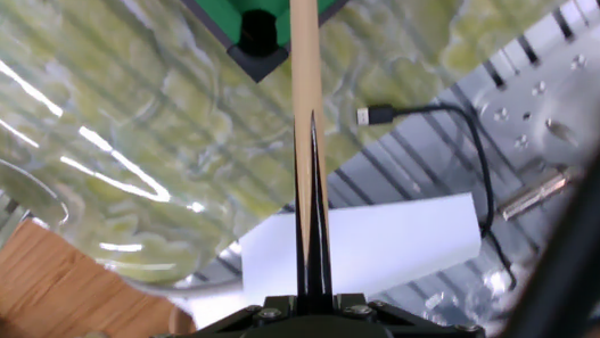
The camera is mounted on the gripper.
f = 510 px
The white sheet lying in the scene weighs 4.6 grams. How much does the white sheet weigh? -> The white sheet weighs 4.6 grams.
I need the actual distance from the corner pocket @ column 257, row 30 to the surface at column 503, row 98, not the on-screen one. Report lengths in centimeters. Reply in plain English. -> The segment joining the corner pocket @ column 257, row 30 and the surface at column 503, row 98 has a length of 27.3 cm.
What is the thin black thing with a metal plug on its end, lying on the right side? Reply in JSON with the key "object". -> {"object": "USB cable"}
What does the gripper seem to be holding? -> A light wooden stick
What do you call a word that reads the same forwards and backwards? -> A palindrome
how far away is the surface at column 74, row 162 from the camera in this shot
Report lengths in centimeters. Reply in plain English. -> Relative to the camera, the surface at column 74, row 162 sits at a depth of 58.4 cm.
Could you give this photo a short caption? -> A robot gripper's view over a cluttered surface with a green-topped, dark-edged object at the top.
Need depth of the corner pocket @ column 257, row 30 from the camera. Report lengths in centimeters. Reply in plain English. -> The distance between the lens and the corner pocket @ column 257, row 30 is 44.7 cm.
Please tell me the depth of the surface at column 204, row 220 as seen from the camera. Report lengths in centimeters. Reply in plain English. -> From the lens, the surface at column 204, row 220 is about 63.4 cm away.
